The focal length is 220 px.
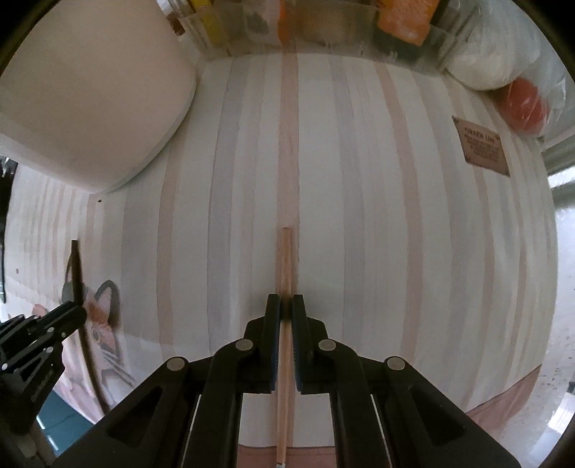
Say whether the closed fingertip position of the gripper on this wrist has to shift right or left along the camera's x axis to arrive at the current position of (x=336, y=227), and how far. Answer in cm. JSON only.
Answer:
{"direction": "right", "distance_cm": 3.0}

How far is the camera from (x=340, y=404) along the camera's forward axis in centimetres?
4.8

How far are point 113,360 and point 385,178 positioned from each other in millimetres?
274

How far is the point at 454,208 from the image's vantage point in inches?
5.39

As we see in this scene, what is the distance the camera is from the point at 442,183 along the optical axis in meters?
0.138

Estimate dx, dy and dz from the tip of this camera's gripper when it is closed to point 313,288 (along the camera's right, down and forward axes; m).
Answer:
(0.015, -0.011, 0.006)

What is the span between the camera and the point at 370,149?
141mm

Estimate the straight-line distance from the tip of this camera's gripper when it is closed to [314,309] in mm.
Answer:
17

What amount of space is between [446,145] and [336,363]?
0.625 feet

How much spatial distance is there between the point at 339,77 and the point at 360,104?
3.5 centimetres

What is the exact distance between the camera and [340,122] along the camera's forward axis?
0.470ft

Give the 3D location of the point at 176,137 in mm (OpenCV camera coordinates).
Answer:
(-90, -89, 146)

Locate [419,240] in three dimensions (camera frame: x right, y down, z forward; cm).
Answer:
(9.3, -0.5, 13.6)

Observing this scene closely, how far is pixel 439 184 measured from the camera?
13.8 centimetres

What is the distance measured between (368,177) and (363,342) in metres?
0.112

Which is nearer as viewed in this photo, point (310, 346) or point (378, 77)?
point (310, 346)

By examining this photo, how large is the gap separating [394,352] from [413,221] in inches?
3.69

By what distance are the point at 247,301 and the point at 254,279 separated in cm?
1.5

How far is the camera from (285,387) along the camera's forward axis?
0.436 ft

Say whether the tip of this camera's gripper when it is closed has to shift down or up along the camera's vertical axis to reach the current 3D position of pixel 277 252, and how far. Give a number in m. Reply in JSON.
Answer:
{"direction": "up", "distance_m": 0.033}

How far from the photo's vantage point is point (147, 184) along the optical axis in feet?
0.472

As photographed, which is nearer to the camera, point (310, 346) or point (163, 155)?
point (310, 346)

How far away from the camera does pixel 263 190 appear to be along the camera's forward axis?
14.1cm

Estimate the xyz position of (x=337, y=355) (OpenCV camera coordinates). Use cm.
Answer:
(1.7, 3.8, 6.9)

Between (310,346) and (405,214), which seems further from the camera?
(405,214)
